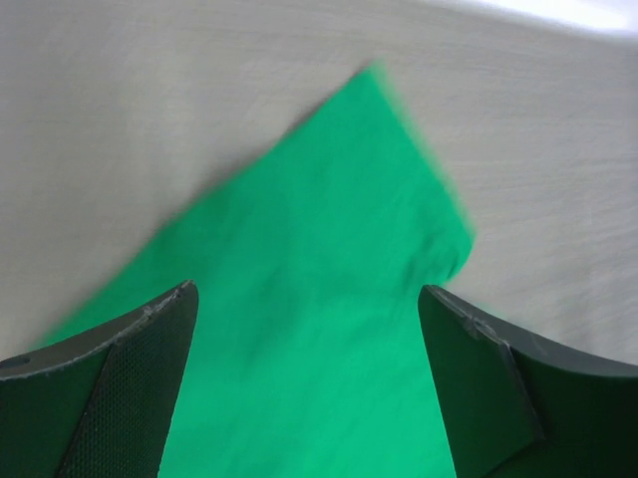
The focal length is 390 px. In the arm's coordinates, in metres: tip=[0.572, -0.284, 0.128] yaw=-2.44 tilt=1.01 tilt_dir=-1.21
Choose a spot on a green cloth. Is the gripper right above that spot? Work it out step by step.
Green cloth: pixel (311, 253)
Going straight down, the gripper lands at: (232, 278)
Error right in the picture ≈ 0.053 m
Error up in the picture ≈ 0.016 m
Picture right, in the arm's axes = (cos(yaw), sin(yaw)) = (cos(-2.44), sin(-2.44)) = (-0.764, -0.645)
Picture up, in the arm's axes = (-sin(yaw), cos(yaw)) = (0.645, -0.764)
Move = error right × picture right + error up × picture up = 0.053 × (-0.764, -0.645) + 0.016 × (0.645, -0.764) = (-0.030, -0.046) m
Goal = tip + move = (0.572, -0.284) + (-0.030, -0.046) = (0.542, -0.330) m
Length of the move = √((-0.030)² + (-0.046)²) = 0.055 m
Lined up (within 0.02 m)? 0.055 ≥ 0.02, so no
